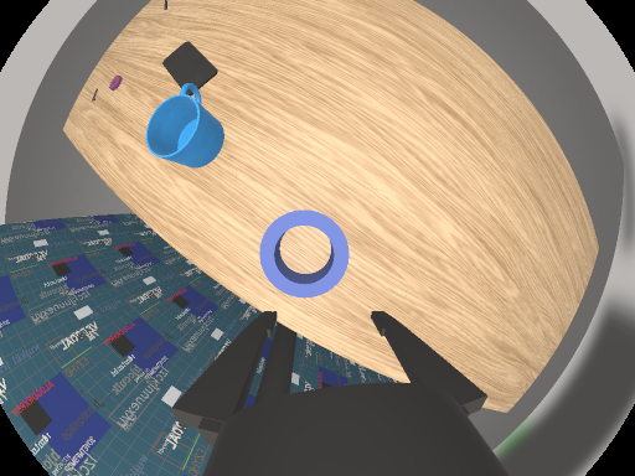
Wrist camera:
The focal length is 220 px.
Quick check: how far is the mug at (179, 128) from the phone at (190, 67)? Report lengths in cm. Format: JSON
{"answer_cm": 13.4}
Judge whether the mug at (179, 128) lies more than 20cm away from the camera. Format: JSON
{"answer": true}
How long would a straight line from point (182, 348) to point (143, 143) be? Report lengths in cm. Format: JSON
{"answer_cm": 51.5}
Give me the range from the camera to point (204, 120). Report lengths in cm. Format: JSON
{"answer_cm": 23.2}
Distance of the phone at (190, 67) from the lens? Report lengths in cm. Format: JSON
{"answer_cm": 27.6}
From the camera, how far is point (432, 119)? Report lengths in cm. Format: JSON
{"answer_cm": 30.5}
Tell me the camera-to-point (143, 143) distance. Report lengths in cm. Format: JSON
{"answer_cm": 29.9}
